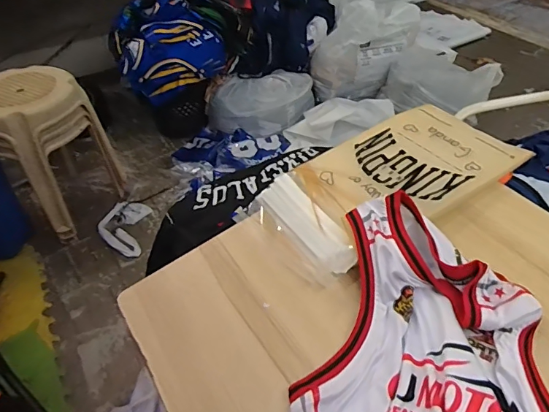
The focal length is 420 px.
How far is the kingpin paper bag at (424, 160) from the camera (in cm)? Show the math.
Edges: (292, 175), (529, 153)
Physical span ≈ 41.2 cm
Span in pixels = √((529 - 292)² + (175 - 153)²) = 238 px
Depth = focal length · physical span / span in pixels = 420 · 41.2 / 238 = 72.7 cm
